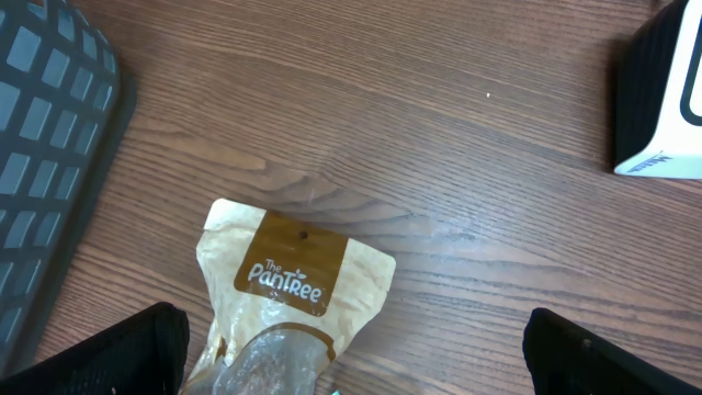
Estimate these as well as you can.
> Suppose the scanner near (664, 98) is centered in the frame; which way should the camera turn to center the brown Pantree pouch near (291, 291) instead, left or right?
left
> In a left-right mirrored copy of the photo, which side of the brown Pantree pouch near (291, 291) is the scanner near (664, 98) on, right or left?
left
